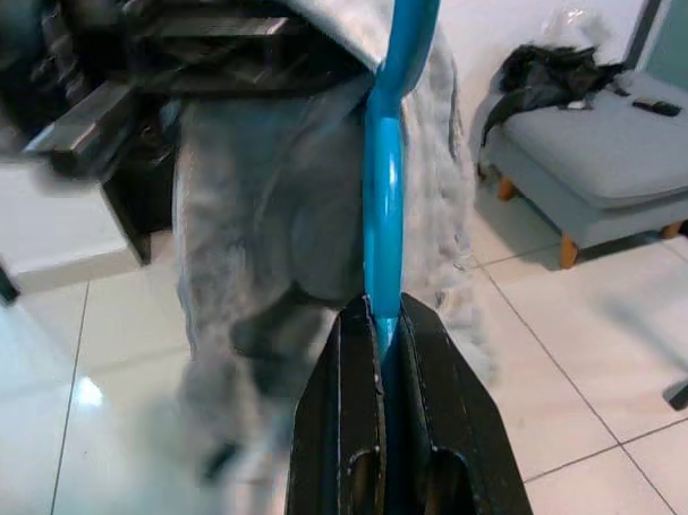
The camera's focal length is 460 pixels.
Tell me which of the point at (58, 374) and the blue bar at pixel (384, 195) is more distant from the lens.
[A] the point at (58, 374) [B] the blue bar at pixel (384, 195)

[A]

Please identify which of the point at (510, 469) and the point at (57, 375) is nearest the camera.
[A] the point at (510, 469) [B] the point at (57, 375)

[A]

Please report the distance between the lens and the point at (416, 438).
[A] 14.9 centimetres [B] 31.7 centimetres [C] 7.0 centimetres [D] 67.7 centimetres

[C]

Quick one: depth of the point at (518, 499)?
[A] 6.2 centimetres [B] 13.3 centimetres

[A]

Compute the norm of the vector from the point at (510, 469) to the blue bar at pixel (384, 195).
[A] 2.7 centimetres [B] 5.3 centimetres

[B]

Tell me how far into the scene the point at (374, 490) sits, measured from the camera.
[A] 1.4 centimetres [B] 6.5 centimetres [C] 3.9 centimetres [D] 2.4 centimetres

[B]

What's the 3D distance the point at (58, 374) to the point at (518, 499)?
[A] 81.4 centimetres [B] 119.3 centimetres

[B]

